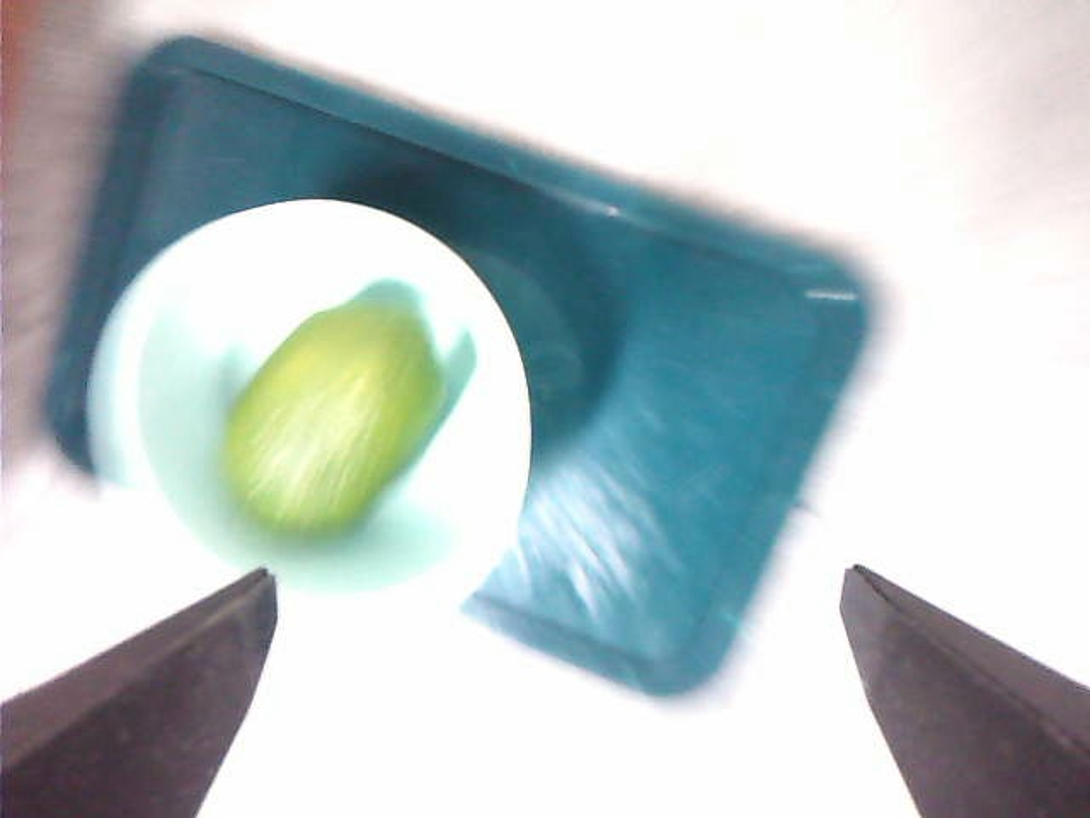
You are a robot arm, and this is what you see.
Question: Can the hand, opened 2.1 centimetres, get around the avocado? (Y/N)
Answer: N

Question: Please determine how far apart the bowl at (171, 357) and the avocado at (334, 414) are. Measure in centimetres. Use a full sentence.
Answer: The distance of the bowl from the avocado is about 5.5 centimetres.

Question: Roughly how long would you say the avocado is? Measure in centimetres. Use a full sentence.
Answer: The estimated length of the avocado is 7.9 centimetres.

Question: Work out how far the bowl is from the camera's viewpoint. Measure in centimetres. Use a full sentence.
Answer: The range from the camera to the bowl is 22.5 centimetres.

